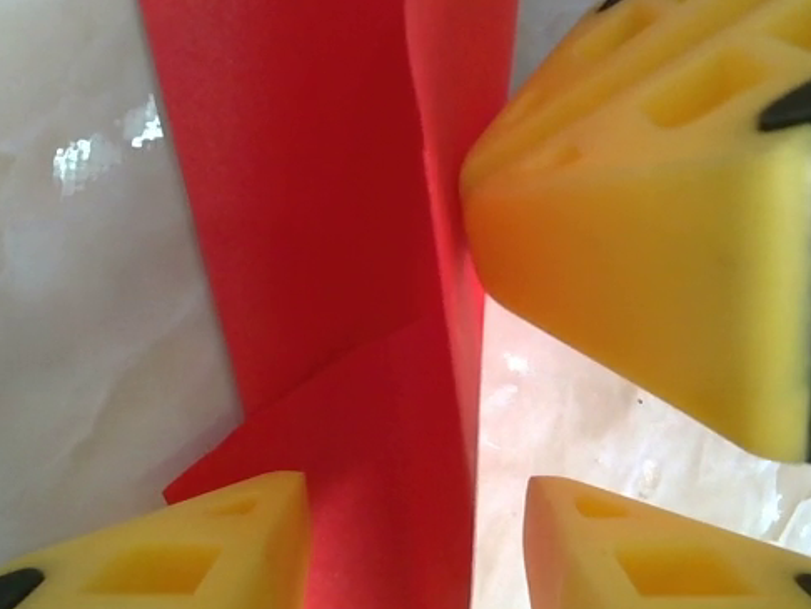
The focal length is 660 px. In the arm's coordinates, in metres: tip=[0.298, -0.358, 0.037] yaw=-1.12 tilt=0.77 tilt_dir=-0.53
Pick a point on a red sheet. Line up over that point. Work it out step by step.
Red sheet: pixel (329, 0)
Spot straight below the gripper: (358, 473)
Error right in the picture ≈ -0.006 m
Error up in the picture ≈ 0.073 m
Picture right, in the arm's axes = (cos(yaw), sin(yaw)) = (cos(-1.12), sin(-1.12)) = (0.436, -0.900)
Picture up, in the arm's axes = (-sin(yaw), cos(yaw)) = (0.900, 0.436)
Move = error right * picture right + error up * picture up = -0.006 * (0.436, -0.900) + 0.073 * (0.900, 0.436) = (0.063, 0.037) m
Goal = tip + move = (0.298, -0.358) + (0.063, 0.037) = (0.361, -0.321) m
Length of the move = sqrt(0.063^2 + 0.037^2) = 0.073 m
Already lined up (within 0.02 m)? 0.073 >= 0.02, so no
